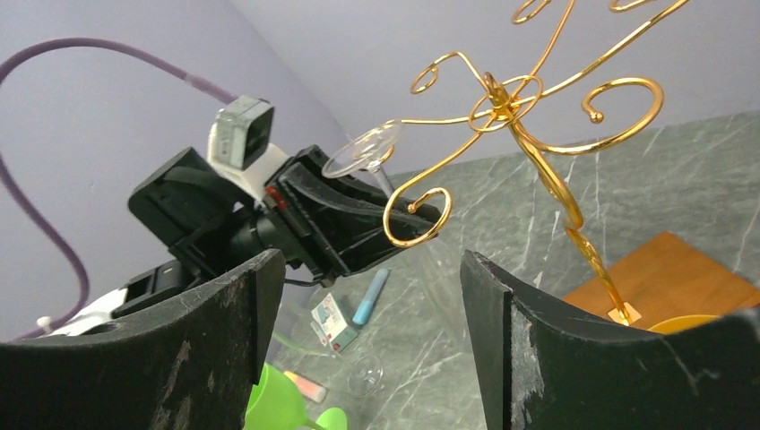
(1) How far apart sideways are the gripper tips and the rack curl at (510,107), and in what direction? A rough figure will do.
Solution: Right: 9 centimetres
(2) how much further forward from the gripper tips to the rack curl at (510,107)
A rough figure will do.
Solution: 16 centimetres
